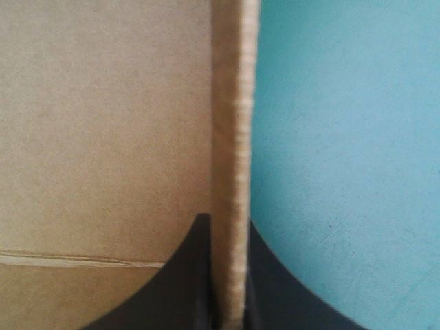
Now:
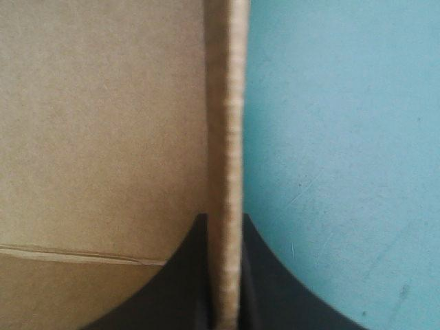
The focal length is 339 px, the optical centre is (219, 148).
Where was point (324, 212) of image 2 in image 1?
[353, 252]
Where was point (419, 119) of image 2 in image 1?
[438, 171]
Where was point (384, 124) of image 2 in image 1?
[407, 175]
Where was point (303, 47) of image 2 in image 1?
[333, 106]
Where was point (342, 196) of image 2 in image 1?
[369, 238]
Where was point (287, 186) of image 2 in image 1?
[318, 227]
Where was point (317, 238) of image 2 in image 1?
[346, 277]
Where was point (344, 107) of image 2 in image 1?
[370, 158]
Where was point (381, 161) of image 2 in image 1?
[405, 208]
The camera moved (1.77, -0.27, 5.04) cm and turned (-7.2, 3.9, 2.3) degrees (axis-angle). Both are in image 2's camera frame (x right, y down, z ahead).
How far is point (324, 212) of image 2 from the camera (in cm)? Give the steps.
Same point in image 1: (353, 252)
Lens distortion: small
Corrected for the turn = (353, 252) rotated by (7.2, -3.9, -2.3) degrees = (327, 200)
Disparity in y = 200 - 212 = -12 px
Pixels from centre = 200 - 148 = 52 px
Depth = (focal length * move down - pixels from centre * move ahead) / disparity = (339 * (-0.27) - 52 * 5.04) / (-12) = (-91.53 - 262.08) / (-12) = -353.61 / (-12) = 29.5 cm
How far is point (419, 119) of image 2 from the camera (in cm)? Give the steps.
Same point in image 1: (438, 171)
Lens distortion: small
Corrected for the turn = (438, 171) rotated by (7.2, -3.9, -2.3) degrees = (407, 120)
Disparity in x = 407 - 419 = -12 px
Pixels from centre = 407 - 219 = 188 px
Depth = (focal length * move right - pixels from centre * move ahead) / disparity = (339 * 1.77 - 188 * 5.04) / (-12) = (600.03 - 947.52) / (-12) = -347.49 / (-12) = 29.0 cm
